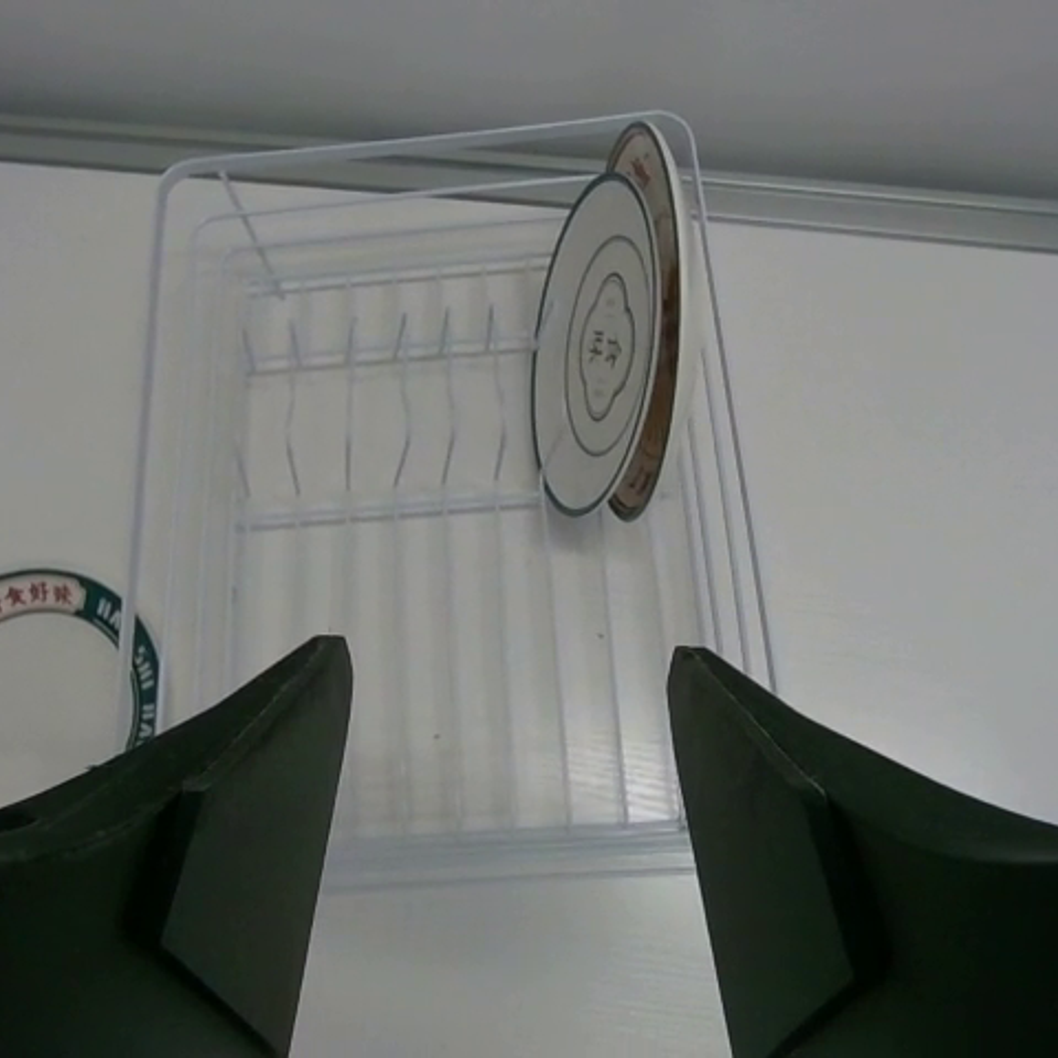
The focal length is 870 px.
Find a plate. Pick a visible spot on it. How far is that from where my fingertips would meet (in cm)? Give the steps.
Where the fingertips would meet: at (502, 665), depth ≈ 14.9 cm
Plate: at (598, 318), depth ≈ 48.0 cm
Forward = object depth − fingertip depth = 48.0 − 14.9 = 33.1 cm
Right of the fingertips ≈ 4.7 cm
Down from the fingertips ≈ -14.4 cm
Straight-line distance = √(forward² + right² + down²) = √(33.1² + 4.7² + (-14.4)²) = 36.4 cm
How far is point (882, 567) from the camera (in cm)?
51.8
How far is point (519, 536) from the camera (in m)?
0.540
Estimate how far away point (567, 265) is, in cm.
51.3
